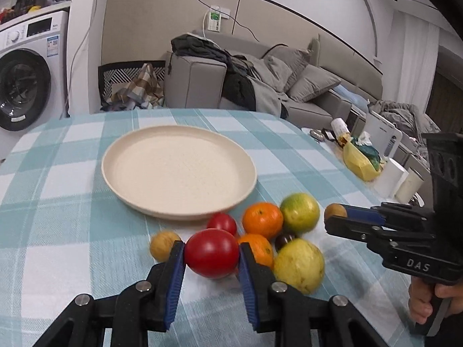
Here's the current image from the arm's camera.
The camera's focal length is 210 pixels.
The straight-line distance between the plate at pixel column 173, row 172 and the red tomato at pixel column 212, row 250 is 7 inches.
